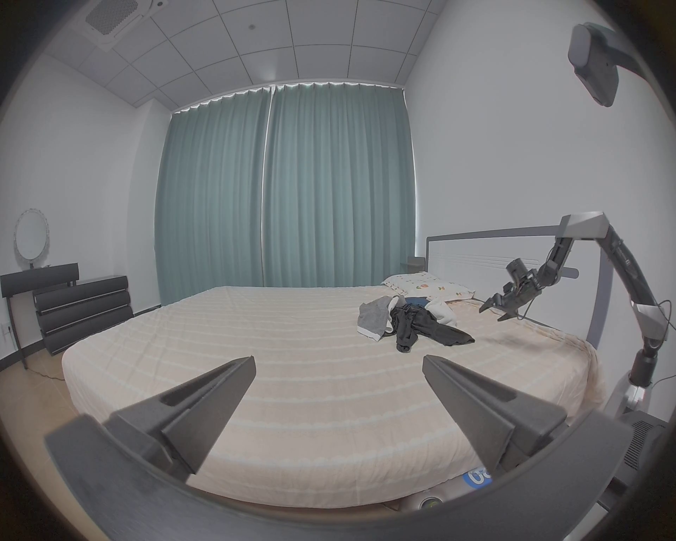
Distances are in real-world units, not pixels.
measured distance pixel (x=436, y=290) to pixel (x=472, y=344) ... 55.9 centimeters.
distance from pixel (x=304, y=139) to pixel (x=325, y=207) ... 85.8 centimeters.
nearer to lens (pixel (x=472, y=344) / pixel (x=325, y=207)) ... Pixel (x=472, y=344).
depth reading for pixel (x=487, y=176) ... 83.7 centimeters.
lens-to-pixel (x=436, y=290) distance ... 106.9 centimeters.
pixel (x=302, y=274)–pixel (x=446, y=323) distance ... 153.6 centimeters.
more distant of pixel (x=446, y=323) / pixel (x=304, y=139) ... Pixel (x=304, y=139).
